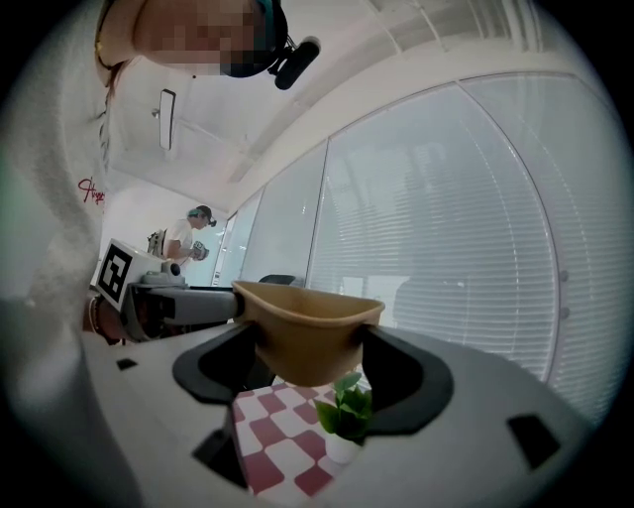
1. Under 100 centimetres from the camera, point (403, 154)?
Yep.
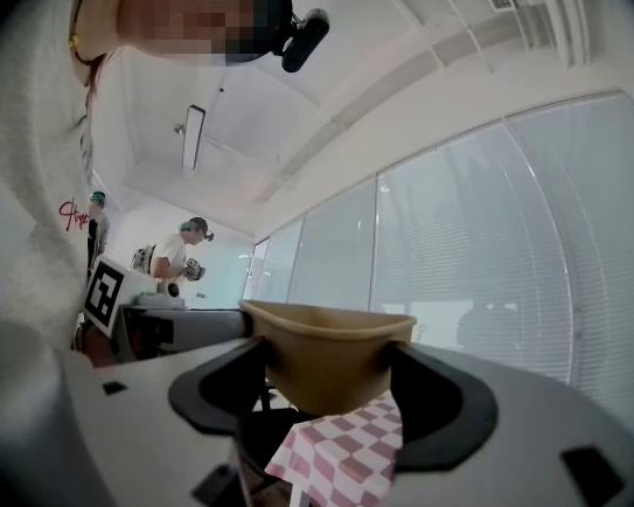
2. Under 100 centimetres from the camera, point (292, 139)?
Nope.
